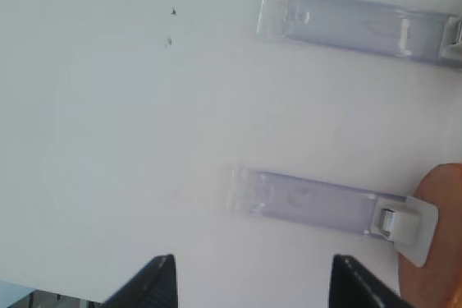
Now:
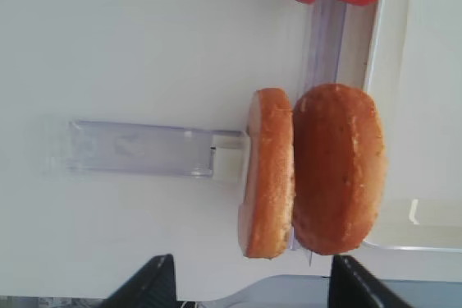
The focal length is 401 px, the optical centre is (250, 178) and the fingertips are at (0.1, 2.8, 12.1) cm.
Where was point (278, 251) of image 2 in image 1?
out of view
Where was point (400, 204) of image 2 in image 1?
out of view
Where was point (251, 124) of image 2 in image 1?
[434, 194]
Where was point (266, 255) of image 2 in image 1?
out of view
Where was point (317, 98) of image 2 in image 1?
out of view
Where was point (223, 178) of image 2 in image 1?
[398, 239]
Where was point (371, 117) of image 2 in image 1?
out of view
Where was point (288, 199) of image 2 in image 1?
out of view
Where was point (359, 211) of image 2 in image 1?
out of view
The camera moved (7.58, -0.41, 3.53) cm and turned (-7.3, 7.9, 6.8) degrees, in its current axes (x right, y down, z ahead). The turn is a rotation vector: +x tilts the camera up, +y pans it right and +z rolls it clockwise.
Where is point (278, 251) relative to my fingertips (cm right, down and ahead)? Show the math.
In image 1: out of view, so can't triangulate
Depth by eye ~ 19.5 cm
Right of the camera = (x - centre x) * depth / focal length = (278 - 250) * 19.5 / 401 = 1.4 cm
Down from the camera = (y - centre y) * depth / focal length = (251 - 178) * 19.5 / 401 = 3.5 cm
From the fingertips = (right, down, depth) - fingertips = (1.4, 3.5, 19.5) - (0.1, 2.8, 12.1) = (1.3, 0.7, 7.4) cm
Between the fingers? no
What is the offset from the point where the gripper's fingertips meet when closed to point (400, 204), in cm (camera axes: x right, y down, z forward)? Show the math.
In image 1: out of view, so can't triangulate
Depth by eye ~ 29.7 cm
Right of the camera = (x - centre x) * depth / focal length = (400 - 250) * 29.7 / 401 = 11.1 cm
Down from the camera = (y - centre y) * depth / focal length = (204 - 178) * 29.7 / 401 = 1.9 cm
From the fingertips = (right, down, depth) - fingertips = (11.1, 1.9, 29.7) - (0.1, 2.8, 12.1) = (11.0, -0.9, 17.6) cm
Between the fingers? no
